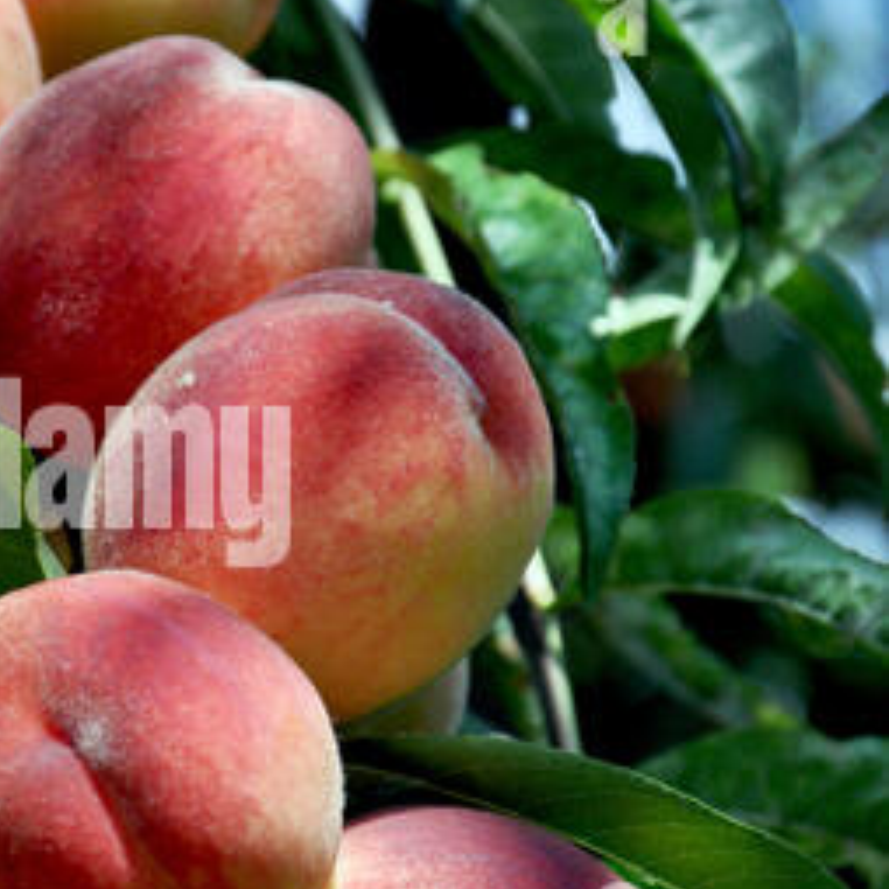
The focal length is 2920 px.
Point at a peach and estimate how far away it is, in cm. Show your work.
Pixel: (341, 477)
Edges: (92, 477), (551, 477)
Size in pixels = 551 - 92 = 459 px
Actual size ≈ 7.2 cm
Distance = focal length · actual size / size in pixels = 2920 · 7.2 / 459 = 45.8 cm
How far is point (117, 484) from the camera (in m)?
0.468
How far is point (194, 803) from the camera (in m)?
0.419
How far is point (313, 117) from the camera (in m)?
0.519
